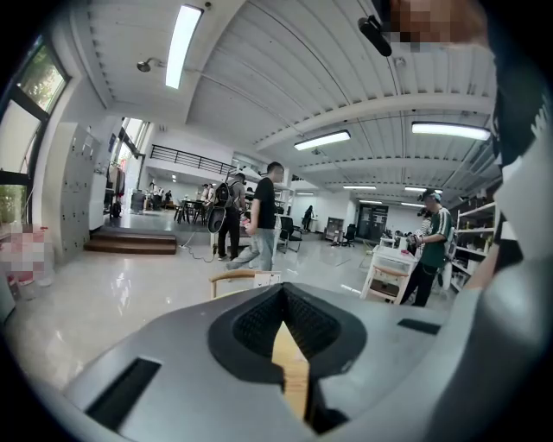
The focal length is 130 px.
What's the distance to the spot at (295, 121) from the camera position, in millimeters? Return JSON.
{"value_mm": 2214}
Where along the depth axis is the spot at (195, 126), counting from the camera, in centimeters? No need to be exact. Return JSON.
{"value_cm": 236}
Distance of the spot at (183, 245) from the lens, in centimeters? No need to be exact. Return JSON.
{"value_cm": 255}
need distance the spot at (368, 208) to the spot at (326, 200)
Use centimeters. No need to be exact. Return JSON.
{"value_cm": 187}
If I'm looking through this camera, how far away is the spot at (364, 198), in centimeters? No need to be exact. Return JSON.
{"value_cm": 484}
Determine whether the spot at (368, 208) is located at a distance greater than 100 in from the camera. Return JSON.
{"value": true}
